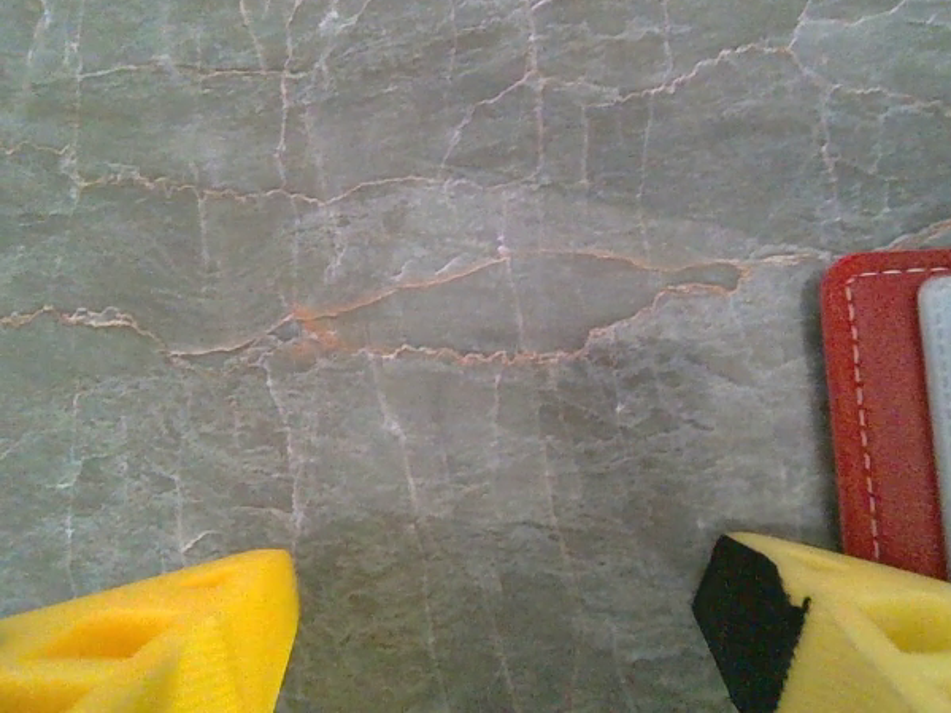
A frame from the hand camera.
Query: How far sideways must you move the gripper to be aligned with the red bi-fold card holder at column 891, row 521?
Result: It comes to 5.4 cm right.
